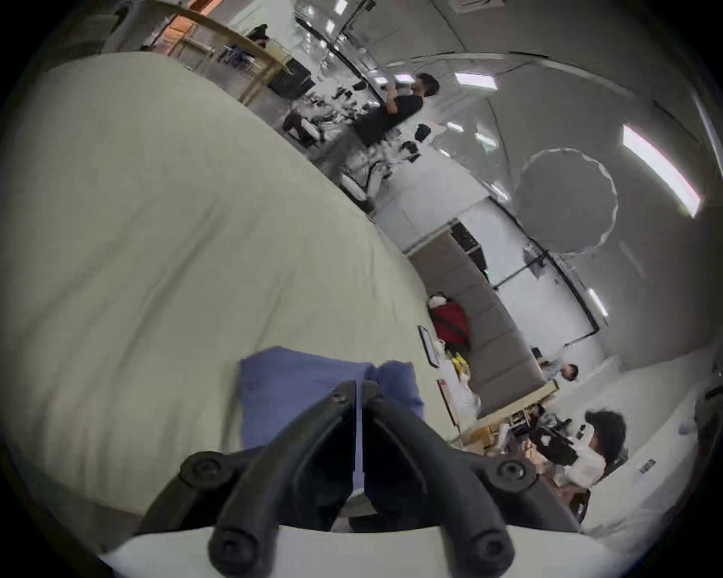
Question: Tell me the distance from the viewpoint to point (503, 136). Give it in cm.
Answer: around 497.4 centimeters

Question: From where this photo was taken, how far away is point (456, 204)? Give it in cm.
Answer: around 269.7 centimeters

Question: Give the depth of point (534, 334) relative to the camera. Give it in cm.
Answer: around 495.4 centimeters

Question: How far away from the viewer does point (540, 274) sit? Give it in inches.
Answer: around 203.7 inches

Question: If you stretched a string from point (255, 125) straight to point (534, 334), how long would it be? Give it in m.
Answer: around 7.330 meters

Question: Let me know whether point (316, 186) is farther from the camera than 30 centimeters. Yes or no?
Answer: yes

